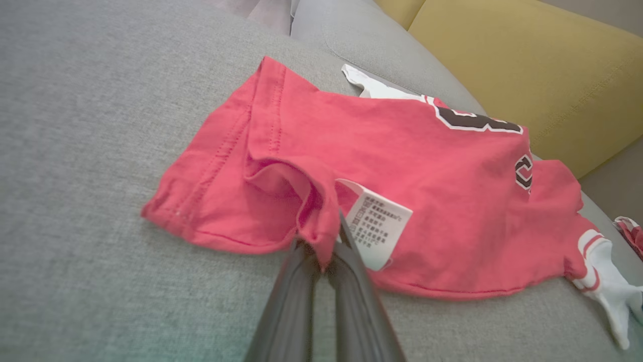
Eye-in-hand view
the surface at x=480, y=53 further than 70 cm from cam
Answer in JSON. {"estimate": true}
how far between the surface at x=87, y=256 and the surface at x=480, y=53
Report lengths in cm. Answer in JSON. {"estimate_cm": 113.4}
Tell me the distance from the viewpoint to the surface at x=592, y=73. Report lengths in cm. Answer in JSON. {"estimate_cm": 53.9}
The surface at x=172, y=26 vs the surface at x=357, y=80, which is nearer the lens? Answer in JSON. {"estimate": "surface at x=172, y=26"}
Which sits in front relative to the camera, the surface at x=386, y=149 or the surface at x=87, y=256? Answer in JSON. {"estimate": "surface at x=87, y=256"}
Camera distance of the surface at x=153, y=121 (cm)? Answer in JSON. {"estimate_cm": 12.2}
